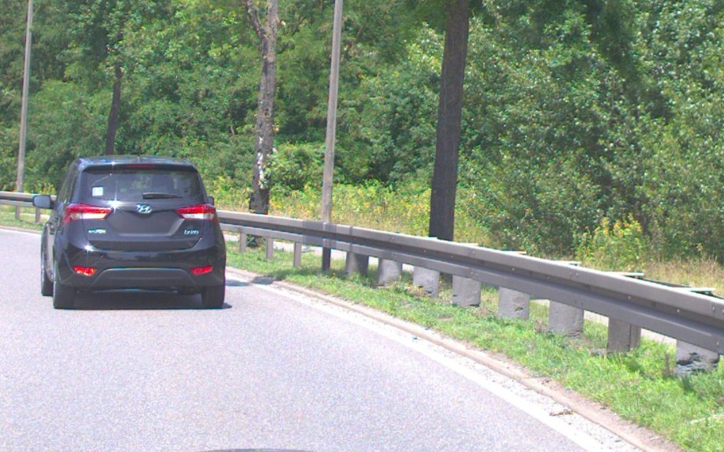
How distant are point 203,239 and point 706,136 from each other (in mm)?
13337

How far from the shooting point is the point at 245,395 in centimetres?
1508

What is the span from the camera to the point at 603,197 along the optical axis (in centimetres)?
3732

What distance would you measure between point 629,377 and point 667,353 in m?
1.43

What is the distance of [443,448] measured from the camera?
1240cm

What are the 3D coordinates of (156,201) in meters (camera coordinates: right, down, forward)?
(-2.03, -0.24, 23.16)

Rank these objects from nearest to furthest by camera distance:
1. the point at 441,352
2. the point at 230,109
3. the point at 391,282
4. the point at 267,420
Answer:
the point at 267,420 < the point at 441,352 < the point at 391,282 < the point at 230,109

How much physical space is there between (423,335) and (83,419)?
6.84m

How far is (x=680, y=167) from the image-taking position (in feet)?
116

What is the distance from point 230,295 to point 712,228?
12.7 m

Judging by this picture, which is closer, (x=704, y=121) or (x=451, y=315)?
(x=451, y=315)

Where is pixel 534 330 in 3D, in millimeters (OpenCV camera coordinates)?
(1383, 830, 18738)

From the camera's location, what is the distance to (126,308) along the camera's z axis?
23.4 meters

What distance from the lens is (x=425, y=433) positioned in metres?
13.1

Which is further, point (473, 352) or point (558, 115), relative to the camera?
point (558, 115)

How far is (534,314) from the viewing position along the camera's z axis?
67.7ft

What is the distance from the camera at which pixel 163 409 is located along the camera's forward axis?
14156 mm

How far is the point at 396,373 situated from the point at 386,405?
2.15 m

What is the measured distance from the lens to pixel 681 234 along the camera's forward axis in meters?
35.0

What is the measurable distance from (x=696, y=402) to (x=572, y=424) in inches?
28.6

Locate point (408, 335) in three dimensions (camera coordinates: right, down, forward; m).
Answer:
(0.40, 0.93, 20.21)

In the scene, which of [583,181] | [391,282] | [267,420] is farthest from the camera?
[583,181]

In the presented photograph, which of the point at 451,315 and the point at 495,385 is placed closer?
the point at 495,385
